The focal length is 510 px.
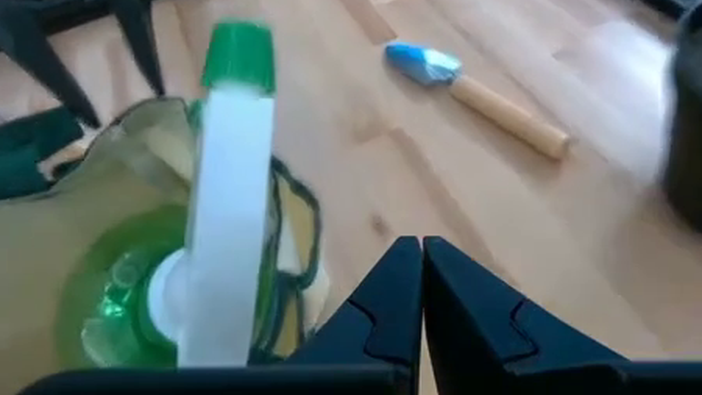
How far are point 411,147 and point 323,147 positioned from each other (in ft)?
0.199

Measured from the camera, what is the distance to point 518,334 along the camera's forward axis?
65 mm

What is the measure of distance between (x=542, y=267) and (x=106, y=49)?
0.429m

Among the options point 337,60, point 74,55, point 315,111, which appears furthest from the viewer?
point 74,55

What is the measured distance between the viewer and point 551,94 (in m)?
0.347

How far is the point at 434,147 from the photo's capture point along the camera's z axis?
33.6 cm

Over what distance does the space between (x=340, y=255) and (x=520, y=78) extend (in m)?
0.188

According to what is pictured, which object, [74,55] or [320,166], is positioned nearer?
[320,166]

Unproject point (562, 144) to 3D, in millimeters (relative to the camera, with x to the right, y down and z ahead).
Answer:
(129, -32, 302)

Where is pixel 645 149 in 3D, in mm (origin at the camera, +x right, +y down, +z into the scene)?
(184, -30, 305)

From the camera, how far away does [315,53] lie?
0.420m

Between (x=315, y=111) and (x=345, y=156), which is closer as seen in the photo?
(x=345, y=156)

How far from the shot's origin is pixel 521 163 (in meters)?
0.315

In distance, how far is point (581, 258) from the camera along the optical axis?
270 mm

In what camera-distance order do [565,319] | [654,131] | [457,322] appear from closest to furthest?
[457,322]
[565,319]
[654,131]

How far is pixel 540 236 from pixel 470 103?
4.35 inches

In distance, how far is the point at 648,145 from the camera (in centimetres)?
30.6

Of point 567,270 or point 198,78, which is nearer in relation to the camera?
point 567,270

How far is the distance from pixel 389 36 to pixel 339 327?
0.383 metres

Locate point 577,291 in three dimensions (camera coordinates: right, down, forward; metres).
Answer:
(0.118, 0.049, 0.259)

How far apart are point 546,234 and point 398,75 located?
172mm

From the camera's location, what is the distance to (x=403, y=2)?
446 mm

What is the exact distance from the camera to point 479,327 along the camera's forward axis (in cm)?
6.9
